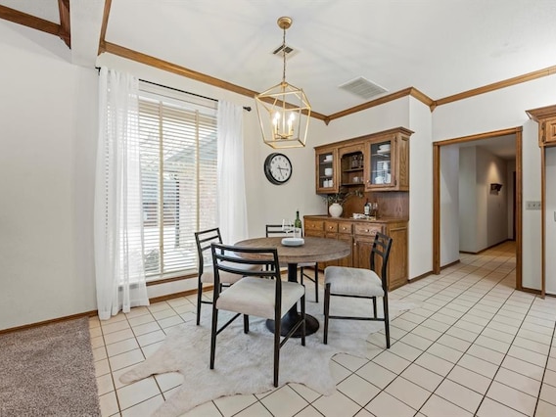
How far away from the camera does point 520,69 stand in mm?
3141

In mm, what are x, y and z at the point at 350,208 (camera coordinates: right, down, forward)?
(1302, 11, 4628)

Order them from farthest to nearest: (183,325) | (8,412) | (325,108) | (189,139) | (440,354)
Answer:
(325,108), (189,139), (183,325), (440,354), (8,412)

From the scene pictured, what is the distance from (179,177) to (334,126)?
2936mm

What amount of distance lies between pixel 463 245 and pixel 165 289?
637 cm

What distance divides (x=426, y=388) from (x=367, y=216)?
8.49 feet

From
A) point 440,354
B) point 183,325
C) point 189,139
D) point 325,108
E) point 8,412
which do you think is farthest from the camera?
point 325,108

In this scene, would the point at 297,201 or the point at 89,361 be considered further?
the point at 297,201

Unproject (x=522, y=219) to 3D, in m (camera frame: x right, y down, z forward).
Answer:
(3.25, 0.15, 3.37)

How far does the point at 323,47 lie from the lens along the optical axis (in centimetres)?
278

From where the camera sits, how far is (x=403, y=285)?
3.66 meters

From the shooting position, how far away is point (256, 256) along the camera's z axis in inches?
80.7

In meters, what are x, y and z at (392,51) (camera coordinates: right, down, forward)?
(1.25, -1.72, 2.83)

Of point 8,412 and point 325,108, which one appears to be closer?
point 8,412

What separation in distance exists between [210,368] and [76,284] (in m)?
1.80

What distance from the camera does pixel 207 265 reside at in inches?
137

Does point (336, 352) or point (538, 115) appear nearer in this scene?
point (336, 352)

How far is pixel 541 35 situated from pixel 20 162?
16.8 feet

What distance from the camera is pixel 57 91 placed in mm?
2651

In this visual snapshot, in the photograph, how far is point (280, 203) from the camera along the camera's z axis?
14.2ft

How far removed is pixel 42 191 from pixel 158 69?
1.78 metres

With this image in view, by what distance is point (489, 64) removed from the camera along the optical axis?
9.95 ft

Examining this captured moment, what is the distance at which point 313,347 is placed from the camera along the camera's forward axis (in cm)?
213
